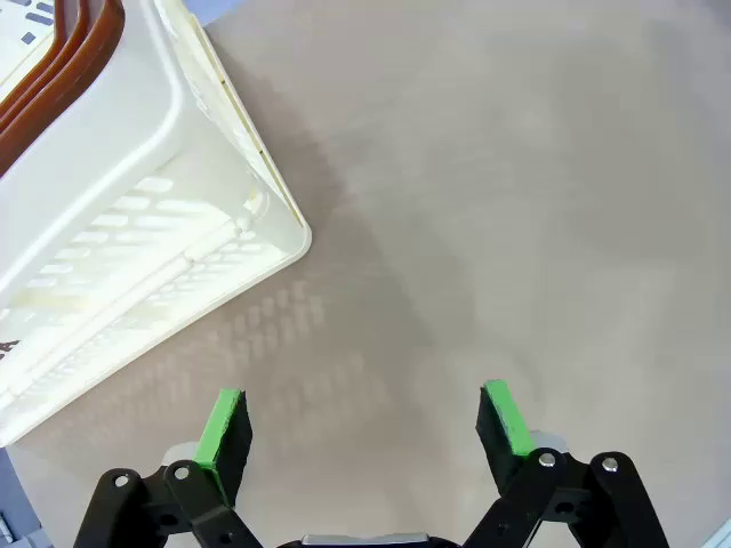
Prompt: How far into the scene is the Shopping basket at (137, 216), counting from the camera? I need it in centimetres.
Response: 12.8 cm

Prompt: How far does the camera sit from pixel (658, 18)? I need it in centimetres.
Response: 25.4 cm

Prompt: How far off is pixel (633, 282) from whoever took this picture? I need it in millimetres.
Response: 235 mm

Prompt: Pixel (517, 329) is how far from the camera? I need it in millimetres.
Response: 241 mm

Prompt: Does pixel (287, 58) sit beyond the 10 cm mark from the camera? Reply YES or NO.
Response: YES

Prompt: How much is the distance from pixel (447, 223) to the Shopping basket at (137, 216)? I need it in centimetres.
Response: 18.2 cm

